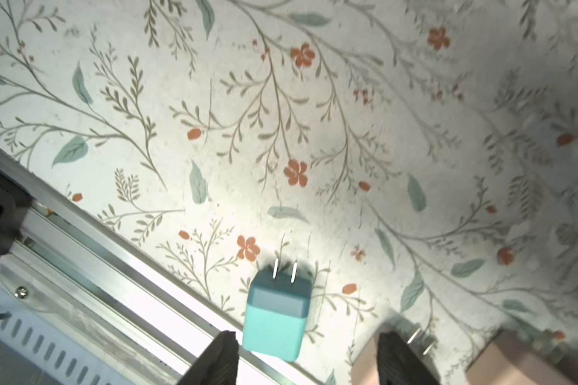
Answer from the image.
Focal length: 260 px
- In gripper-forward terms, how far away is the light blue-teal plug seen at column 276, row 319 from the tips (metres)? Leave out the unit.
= 0.055
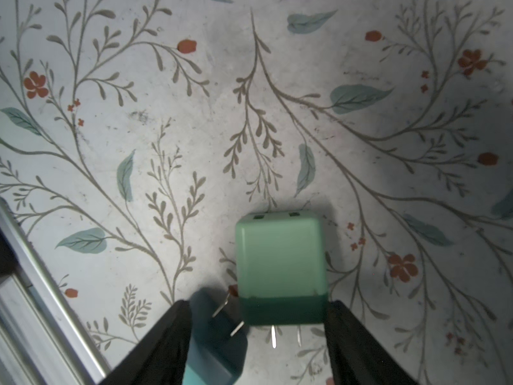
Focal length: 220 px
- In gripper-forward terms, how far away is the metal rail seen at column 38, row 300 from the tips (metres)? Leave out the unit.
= 0.028
